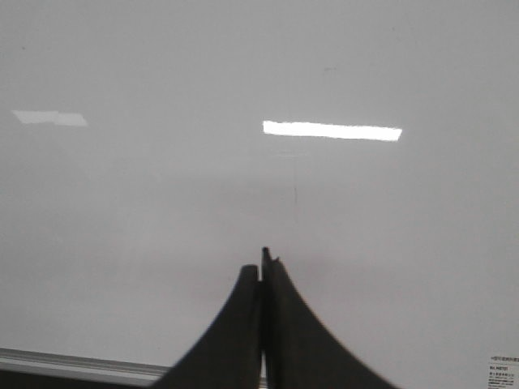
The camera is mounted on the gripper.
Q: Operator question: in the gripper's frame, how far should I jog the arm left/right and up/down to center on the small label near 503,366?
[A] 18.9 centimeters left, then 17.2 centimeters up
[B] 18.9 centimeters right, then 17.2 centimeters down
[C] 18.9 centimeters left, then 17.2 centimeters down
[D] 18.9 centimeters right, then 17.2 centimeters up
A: [B]
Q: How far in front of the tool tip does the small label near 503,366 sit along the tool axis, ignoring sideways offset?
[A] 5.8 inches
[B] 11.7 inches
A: [A]
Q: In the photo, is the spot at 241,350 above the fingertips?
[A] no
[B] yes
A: [A]
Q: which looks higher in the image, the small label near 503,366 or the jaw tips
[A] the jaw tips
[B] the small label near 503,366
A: [A]
